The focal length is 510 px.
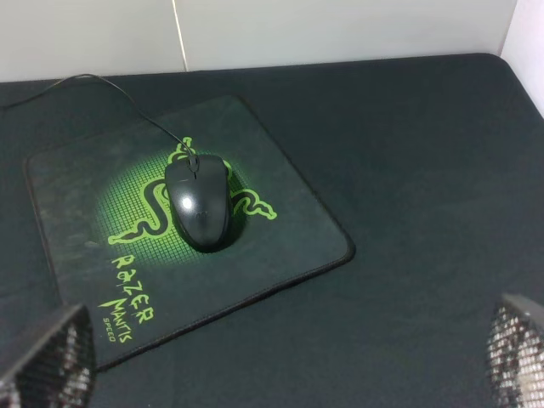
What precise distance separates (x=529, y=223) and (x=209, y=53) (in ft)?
1.318

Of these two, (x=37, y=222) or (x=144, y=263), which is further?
(x=37, y=222)

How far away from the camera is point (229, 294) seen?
0.416 metres

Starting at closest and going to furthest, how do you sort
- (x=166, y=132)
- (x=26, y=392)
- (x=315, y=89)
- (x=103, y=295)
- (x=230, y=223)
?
(x=26, y=392), (x=103, y=295), (x=230, y=223), (x=166, y=132), (x=315, y=89)

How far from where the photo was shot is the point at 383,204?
1.575 feet

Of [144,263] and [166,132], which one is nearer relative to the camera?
[144,263]

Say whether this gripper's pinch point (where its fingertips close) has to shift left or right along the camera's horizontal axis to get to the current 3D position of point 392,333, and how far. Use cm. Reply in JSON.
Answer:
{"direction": "right", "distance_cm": 8.8}

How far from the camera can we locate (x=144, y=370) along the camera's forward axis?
380 millimetres

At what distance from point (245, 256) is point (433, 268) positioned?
0.521 ft

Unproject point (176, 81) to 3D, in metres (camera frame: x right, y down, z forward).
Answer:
(-0.114, -0.154, 0.625)

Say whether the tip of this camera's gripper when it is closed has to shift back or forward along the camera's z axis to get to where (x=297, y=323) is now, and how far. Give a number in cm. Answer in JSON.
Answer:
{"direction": "forward", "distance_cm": 28.1}

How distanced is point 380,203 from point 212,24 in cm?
29.5

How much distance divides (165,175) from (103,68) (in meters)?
0.232

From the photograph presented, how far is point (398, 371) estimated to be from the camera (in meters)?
0.372

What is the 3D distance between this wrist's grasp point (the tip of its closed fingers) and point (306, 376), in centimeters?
27.0

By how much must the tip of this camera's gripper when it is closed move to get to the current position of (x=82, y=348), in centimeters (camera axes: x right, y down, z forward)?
(-4.5, -0.1, -0.9)

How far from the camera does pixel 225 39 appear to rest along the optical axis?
0.614 metres

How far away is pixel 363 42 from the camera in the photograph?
2.068 feet

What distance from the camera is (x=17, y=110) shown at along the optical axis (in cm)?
59.6

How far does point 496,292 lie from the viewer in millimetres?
412

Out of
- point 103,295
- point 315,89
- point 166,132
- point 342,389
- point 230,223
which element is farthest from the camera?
point 315,89

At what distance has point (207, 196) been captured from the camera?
0.448m

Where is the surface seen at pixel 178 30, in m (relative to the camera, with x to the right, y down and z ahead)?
(-0.108, -0.207, 0.602)

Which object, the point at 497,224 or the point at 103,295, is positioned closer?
the point at 103,295

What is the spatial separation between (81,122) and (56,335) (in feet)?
1.703

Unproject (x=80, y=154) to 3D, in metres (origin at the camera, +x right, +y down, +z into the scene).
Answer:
(-0.199, -0.056, 0.539)

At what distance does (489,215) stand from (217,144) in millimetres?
275
